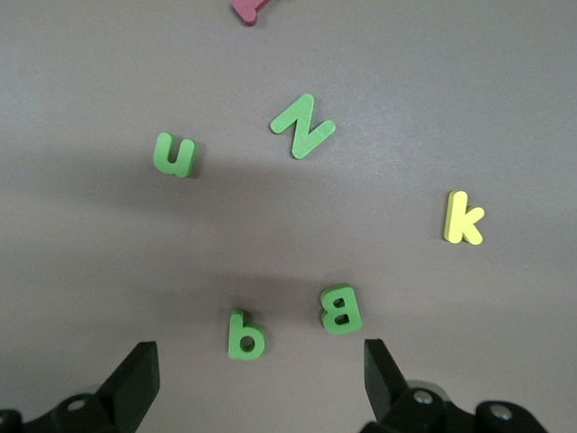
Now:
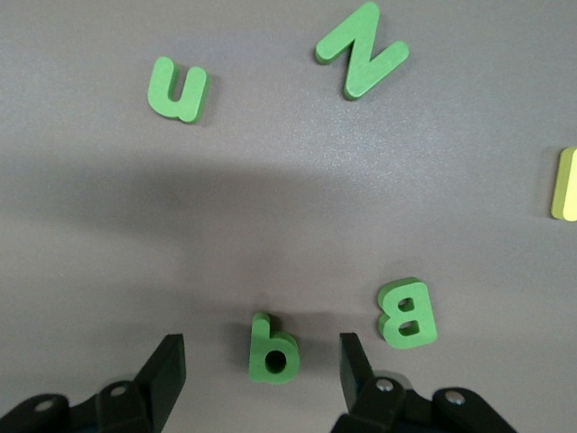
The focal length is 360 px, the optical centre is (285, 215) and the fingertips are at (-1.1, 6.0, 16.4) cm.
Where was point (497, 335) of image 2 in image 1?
[407, 323]
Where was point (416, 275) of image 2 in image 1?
[346, 281]
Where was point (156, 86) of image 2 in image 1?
[159, 153]
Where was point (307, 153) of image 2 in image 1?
[267, 196]
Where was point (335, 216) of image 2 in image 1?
[289, 240]
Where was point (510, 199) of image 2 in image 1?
[414, 227]
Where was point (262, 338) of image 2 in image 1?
[237, 327]
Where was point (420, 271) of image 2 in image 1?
[350, 278]
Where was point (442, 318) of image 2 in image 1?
[365, 312]
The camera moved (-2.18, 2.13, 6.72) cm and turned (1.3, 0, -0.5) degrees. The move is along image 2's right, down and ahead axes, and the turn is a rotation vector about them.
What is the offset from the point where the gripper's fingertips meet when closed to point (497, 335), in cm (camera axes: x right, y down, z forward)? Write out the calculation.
Match in image 1: (407, 323)
Lens distortion: small
Corrected for the turn = (407, 323) rotated by (-1.3, 0, 0.5) degrees = (407, 333)
Disparity in x = 407 − 497 = -90 px
Pixels from centre = 407 − 285 = 122 px
Depth = (focal length × move right − pixels from centre × move ahead) ÷ disparity = (360 × (-2.18) − 122 × 6.72) ÷ (-90) = (-784.8 − 819.84) ÷ (-90) = -1604.64 ÷ (-90) = 17.8 cm
Right of the camera = (x − centre x) × depth ÷ focal length = (497 − 285) × 17.8 ÷ 360 = 10.5 cm
Down from the camera = (y − centre y) × depth ÷ focal length = (335 − 215) × 17.8 ÷ 360 = 5.9 cm
Offset = (right, down, depth) − fingertips = (10.5, 5.9, 17.8) − (-1.1, 6.0, 16.4) = (11.6, -0.1, 1.4) cm
Between the fingers? no
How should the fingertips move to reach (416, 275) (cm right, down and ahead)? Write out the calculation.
Match in image 1: (346, 281)
Lens distortion: small
Corrected for the turn = (346, 281) rotated by (-1.3, 0, 0.5) degrees = (346, 290)
Disparity in x = 346 − 416 = -70 px
Pixels from centre = 346 − 285 = 61 px
Depth = (focal length × move right − pixels from centre × move ahead) ÷ disparity = (360 × (-2.18) − 61 × 6.72) ÷ (-70) = (-784.8 − 409.92) ÷ (-70) = -1194.72 ÷ (-70) = 17.1 cm
Right of the camera = (x − centre x) × depth ÷ focal length = (416 − 285) × 17.1 ÷ 360 = 6.2 cm
Down from the camera = (y − centre y) × depth ÷ focal length = (275 − 215) × 17.1 ÷ 360 = 2.9 cm
Offset = (right, down, depth) − fingertips = (6.2, 2.9, 17.1) − (-1.1, 6.0, 16.4) = (7.3, -3.1, 0.7) cm
Between the fingers? no
